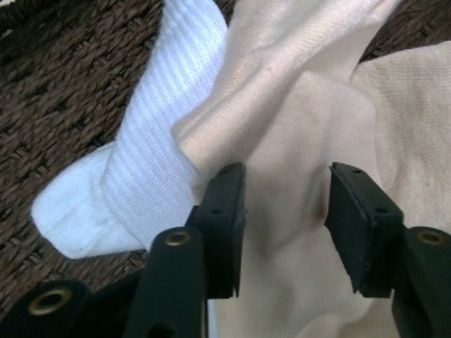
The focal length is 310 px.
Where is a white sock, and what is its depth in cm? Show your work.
Pixel: (100, 214)
Edge pixels: (80, 256), (226, 34)
Apparent span = √((226 − 80)² + (256 − 34)²) = 266 px
True span ≈ 10.3 cm
Depth = focal length × true span / apparent span = 310 × 10.3 / 266 = 12.0 cm
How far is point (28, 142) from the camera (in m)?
0.135
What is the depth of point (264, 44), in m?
0.085
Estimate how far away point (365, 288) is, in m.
0.074
